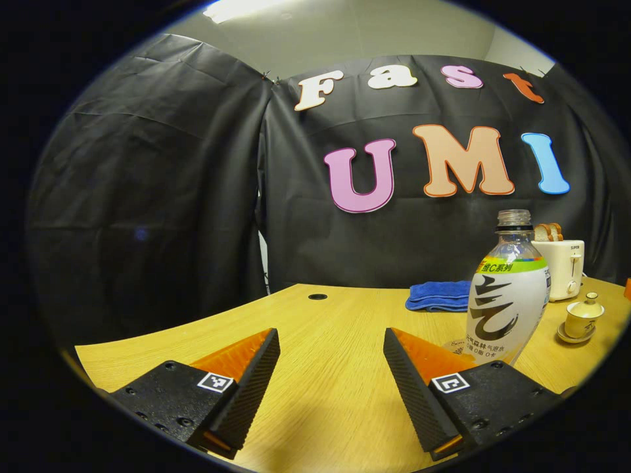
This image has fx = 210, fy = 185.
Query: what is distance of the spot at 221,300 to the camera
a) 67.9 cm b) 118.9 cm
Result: a
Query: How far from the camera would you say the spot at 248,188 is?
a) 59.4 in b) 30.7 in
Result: b
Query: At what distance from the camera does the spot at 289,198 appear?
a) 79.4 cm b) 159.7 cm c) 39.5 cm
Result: a
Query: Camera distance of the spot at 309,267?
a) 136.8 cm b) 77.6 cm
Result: b
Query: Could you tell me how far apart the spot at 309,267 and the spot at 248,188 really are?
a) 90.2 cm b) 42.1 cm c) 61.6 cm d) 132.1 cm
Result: b
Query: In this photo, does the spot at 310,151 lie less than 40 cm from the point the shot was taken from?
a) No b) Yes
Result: a
